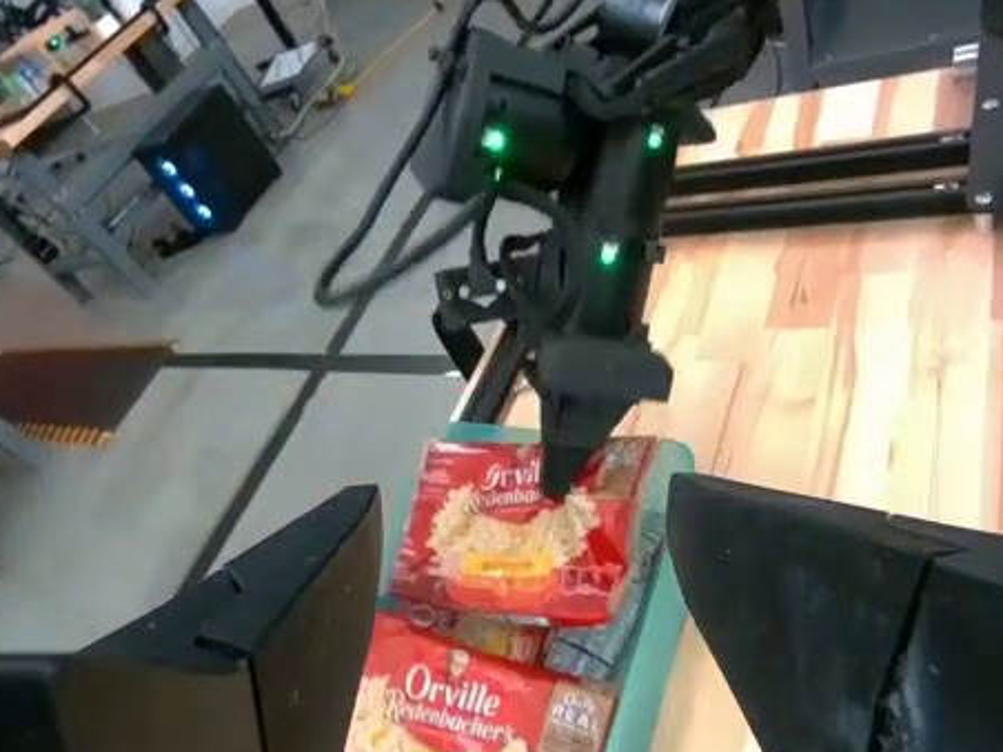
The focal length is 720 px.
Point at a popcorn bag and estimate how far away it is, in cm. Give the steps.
Location: (513, 553)
Edges: (509, 614), (533, 445)
Apparent size = √((533 - 509)² + (614 - 445)²) = 171 px
True size ≈ 10.3 cm
Distance from the camera = focal length × true size / apparent size = 720 × 10.3 / 171 = 43.4 cm
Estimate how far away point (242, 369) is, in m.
2.315
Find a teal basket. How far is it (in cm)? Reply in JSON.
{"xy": [660, 626], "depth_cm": 35.7}
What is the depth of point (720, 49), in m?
0.320
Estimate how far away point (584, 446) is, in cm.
37.6
